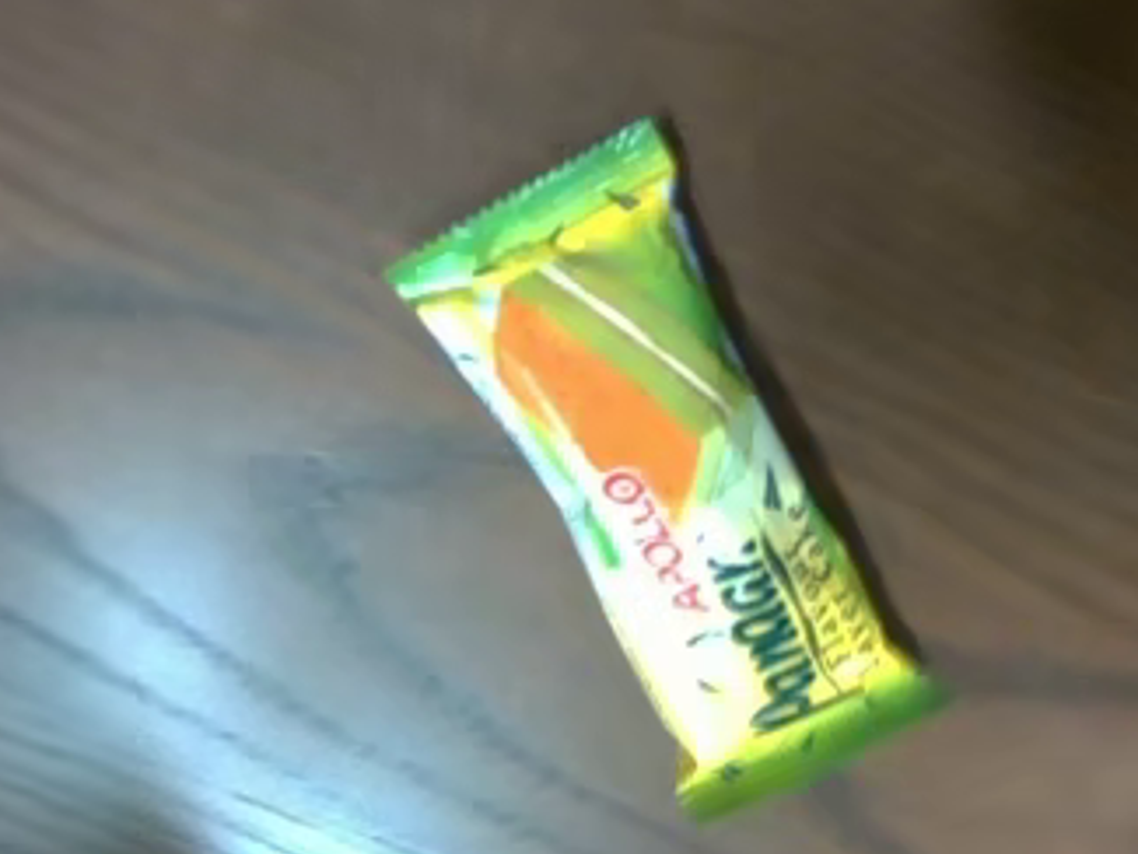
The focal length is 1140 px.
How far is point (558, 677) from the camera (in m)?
0.24
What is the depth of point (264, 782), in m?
0.24
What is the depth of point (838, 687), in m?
0.23
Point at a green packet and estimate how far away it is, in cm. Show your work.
Position in the image: (558, 295)
Opposite edges: (518, 192), (836, 764)
Size in pixels = sqrt((836 - 518)^2 + (764 - 192)^2) = 654 px
Actual size ≈ 12.8 cm
Depth = focal length * actual size / size in pixels = 1140 * 12.8 / 654 = 22.3 cm
